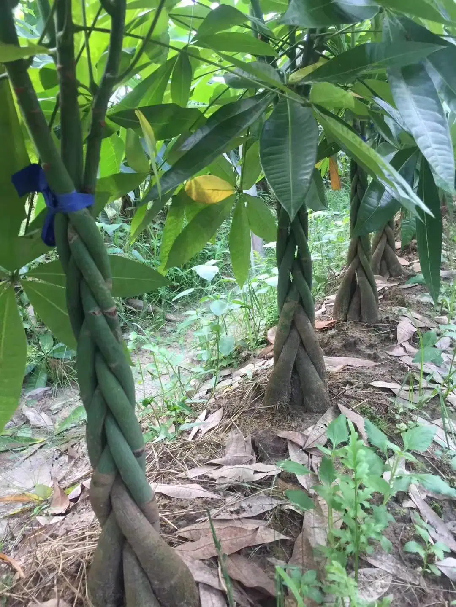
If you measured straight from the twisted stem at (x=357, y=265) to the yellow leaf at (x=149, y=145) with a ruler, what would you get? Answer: 98.9 centimeters
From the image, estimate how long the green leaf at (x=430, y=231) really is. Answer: 24.1 centimeters
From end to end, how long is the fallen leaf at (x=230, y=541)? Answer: 16.6 centimeters
